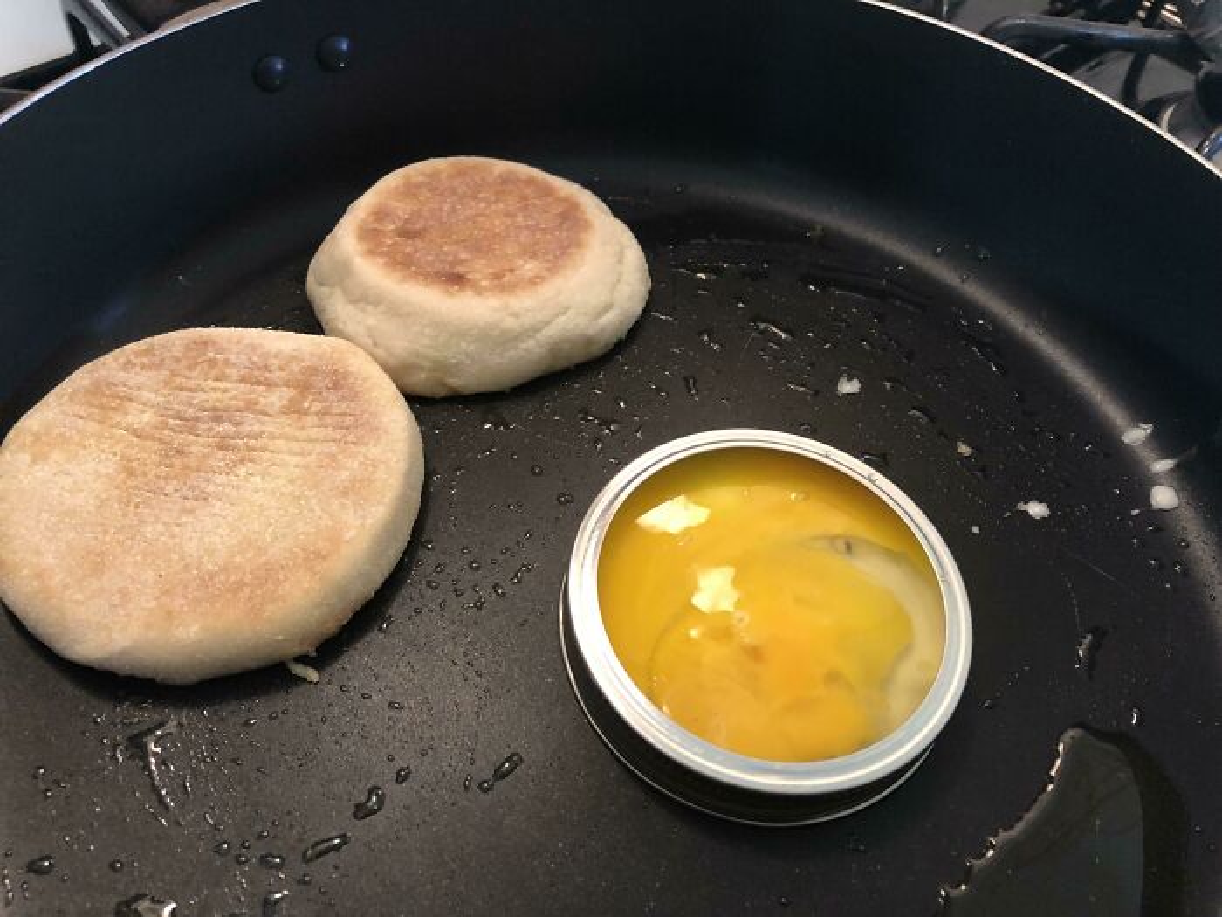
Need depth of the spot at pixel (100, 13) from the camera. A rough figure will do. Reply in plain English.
I'd say 16 inches.
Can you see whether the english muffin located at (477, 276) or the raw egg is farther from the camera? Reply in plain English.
I'd go with the english muffin.
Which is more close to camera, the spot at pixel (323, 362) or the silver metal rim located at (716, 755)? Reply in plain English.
Should be the silver metal rim located at (716, 755).
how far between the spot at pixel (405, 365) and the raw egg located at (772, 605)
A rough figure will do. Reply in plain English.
Best guess: 4 inches.
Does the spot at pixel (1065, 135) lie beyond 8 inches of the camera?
Yes
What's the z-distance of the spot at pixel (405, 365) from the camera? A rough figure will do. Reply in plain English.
Close to 14 inches.
